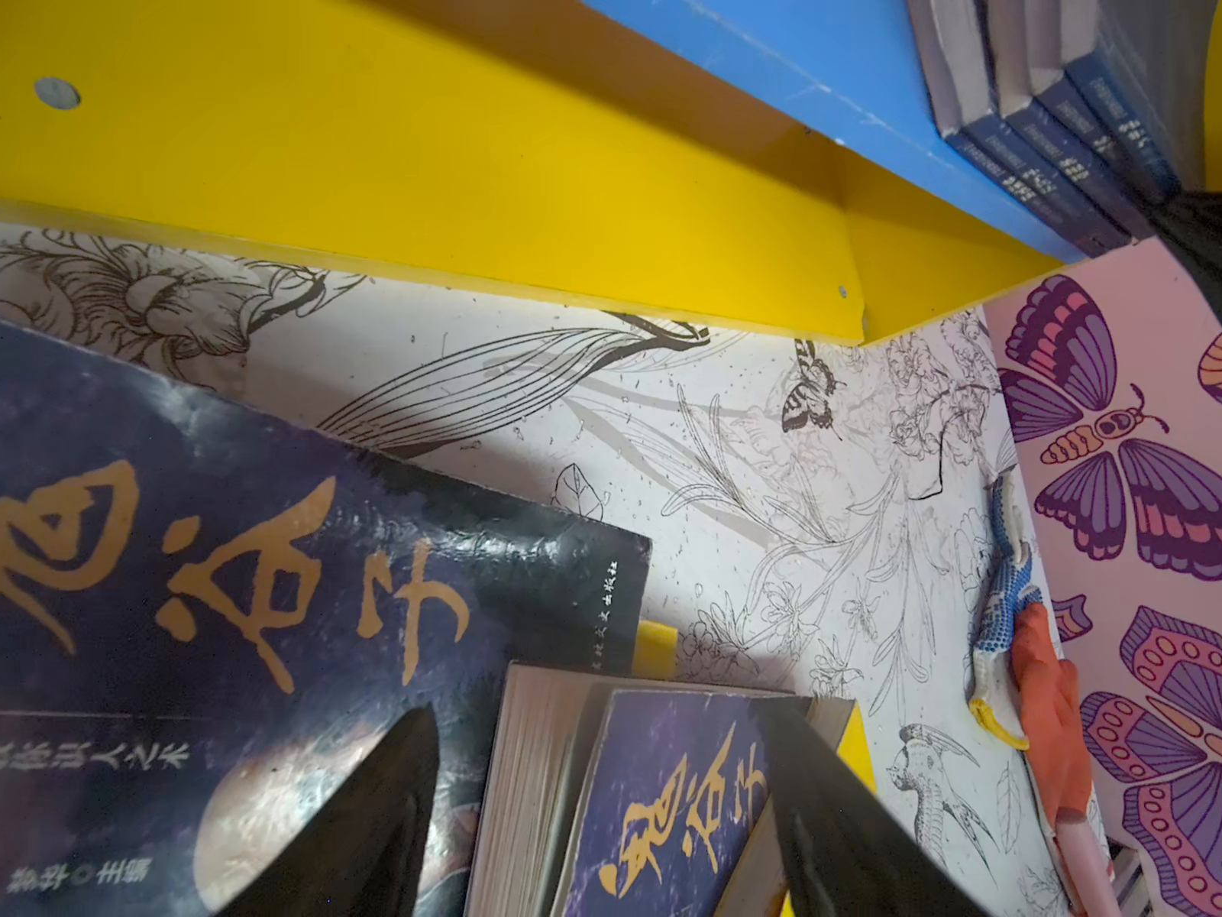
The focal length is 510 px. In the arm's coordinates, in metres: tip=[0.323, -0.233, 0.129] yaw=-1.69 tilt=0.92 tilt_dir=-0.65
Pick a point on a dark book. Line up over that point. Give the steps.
Dark book: at (190, 590)
Going straight down, the gripper lands at: (462, 697)
Gap right in the picture ≈ -0.069 m
Gap up in the picture ≈ 0.027 m
Picture right, in the arm's axes = (cos(yaw), sin(yaw)) = (cos(-1.69), sin(-1.69)) = (-0.119, -0.993)
Picture up, in the arm's axes = (-sin(yaw), cos(yaw)) = (0.993, -0.119)
Move = gap right × picture right + gap up × picture up = -0.069 × (-0.119, -0.993) + 0.027 × (0.993, -0.119) = (0.035, 0.065) m
Target = tip + move = (0.323, -0.233) + (0.035, 0.065) = (0.358, -0.168) m
Distance to move = √(0.035² + 0.065²) = 0.074 m
Lined up before the move (within 0.02 m)? 0.074 ≥ 0.02, so no
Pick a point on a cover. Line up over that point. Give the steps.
Cover: at (674, 797)
Going straight down, the gripper lands at: (462, 697)
Gap right in the picture ≈ 0.067 m
Gap up in the picture ≈ -0.032 m
Picture right, in the arm's axes = (cos(yaw), sin(yaw)) = (cos(-1.69), sin(-1.69)) = (-0.119, -0.993)
Picture up, in the arm's axes = (-sin(yaw), cos(yaw)) = (0.993, -0.119)
Move = gap right × picture right + gap up × picture up = 0.067 × (-0.119, -0.993) + (-0.032) × (0.993, -0.119) = (-0.040, -0.063) m
Target = tip + move = (0.323, -0.233) + (-0.040, -0.063) = (0.283, -0.296) m
Distance to move = √((-0.040)² + (-0.063)²) = 0.075 m
Lined up before the move (within 0.02 m)? 0.075 ≥ 0.02, so no
